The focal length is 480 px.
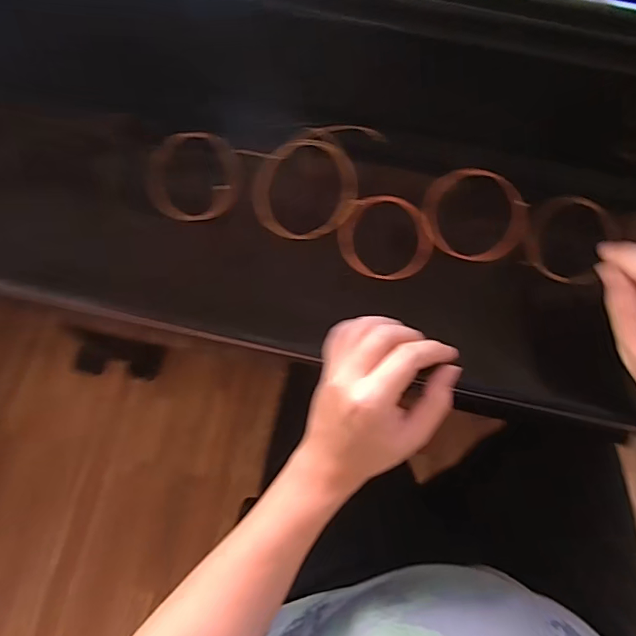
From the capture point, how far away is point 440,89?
0.368 m

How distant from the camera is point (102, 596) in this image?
1046 millimetres

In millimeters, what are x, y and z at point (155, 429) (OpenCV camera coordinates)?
(-358, 249, 1094)

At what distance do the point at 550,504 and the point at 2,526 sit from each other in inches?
42.25

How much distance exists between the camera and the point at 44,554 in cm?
103.8

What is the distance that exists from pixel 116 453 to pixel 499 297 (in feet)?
3.086

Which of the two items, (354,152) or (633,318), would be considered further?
(354,152)

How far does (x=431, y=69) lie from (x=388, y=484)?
45.1 cm

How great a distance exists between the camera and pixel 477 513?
560mm

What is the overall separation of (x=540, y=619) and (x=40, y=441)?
104.3cm

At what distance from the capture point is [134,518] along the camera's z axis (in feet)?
3.493

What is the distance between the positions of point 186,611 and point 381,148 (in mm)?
387

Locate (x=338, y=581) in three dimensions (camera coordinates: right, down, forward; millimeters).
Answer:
(26, 300, 547)

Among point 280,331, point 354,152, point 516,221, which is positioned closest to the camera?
point 516,221

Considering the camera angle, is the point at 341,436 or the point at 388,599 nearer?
the point at 341,436

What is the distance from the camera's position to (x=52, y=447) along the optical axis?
1.069 metres

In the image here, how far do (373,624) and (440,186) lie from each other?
12.78 inches

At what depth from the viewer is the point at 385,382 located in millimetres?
299

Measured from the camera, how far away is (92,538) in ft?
3.459

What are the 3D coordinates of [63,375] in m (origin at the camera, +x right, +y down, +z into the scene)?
(-0.558, 0.126, 1.090)

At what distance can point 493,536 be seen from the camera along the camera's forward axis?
548 mm

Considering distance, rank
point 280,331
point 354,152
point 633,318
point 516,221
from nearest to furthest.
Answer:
1. point 633,318
2. point 516,221
3. point 354,152
4. point 280,331

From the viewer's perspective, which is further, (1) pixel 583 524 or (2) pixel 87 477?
(2) pixel 87 477
